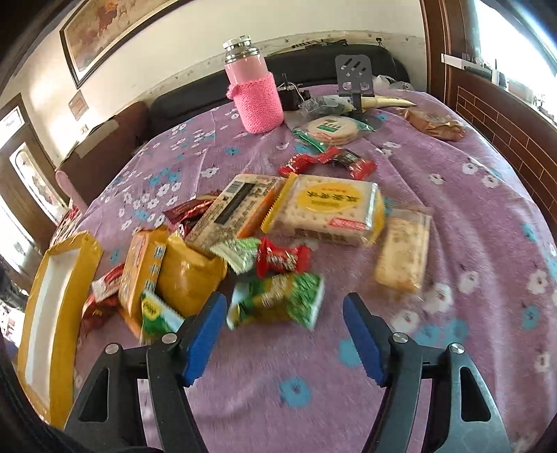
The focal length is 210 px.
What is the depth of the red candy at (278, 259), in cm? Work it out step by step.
Real size ≈ 4.1 cm
Endpoints: (257, 256), (309, 265)
Size in pixels = √((309 - 257)² + (265 - 256)²) = 53 px
Distance from the camera = focal length · real size / size in pixels = 210 · 4.1 / 53 = 16.2 cm
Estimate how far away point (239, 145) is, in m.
0.327
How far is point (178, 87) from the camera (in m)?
1.233
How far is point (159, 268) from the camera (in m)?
0.157
